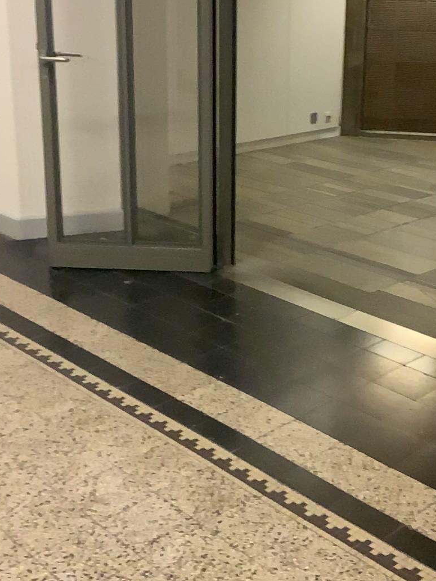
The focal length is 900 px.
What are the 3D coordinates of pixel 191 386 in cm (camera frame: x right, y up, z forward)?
(-9, -34, 331)

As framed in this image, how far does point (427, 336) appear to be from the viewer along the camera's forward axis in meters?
3.71

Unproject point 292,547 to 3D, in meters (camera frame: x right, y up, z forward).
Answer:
(0.20, -0.67, 2.46)

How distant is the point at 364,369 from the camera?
3.43 metres

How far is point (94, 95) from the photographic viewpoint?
16.0ft

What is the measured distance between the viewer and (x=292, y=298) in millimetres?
4084

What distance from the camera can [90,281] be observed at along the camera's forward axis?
14.1 feet

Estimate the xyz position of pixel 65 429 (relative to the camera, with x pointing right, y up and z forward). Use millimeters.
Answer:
(-495, -447, 3042)

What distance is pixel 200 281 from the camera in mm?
4285

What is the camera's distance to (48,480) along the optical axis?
2765 mm

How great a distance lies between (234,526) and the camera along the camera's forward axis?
2549mm

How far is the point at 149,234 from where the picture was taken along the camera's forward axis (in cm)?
479
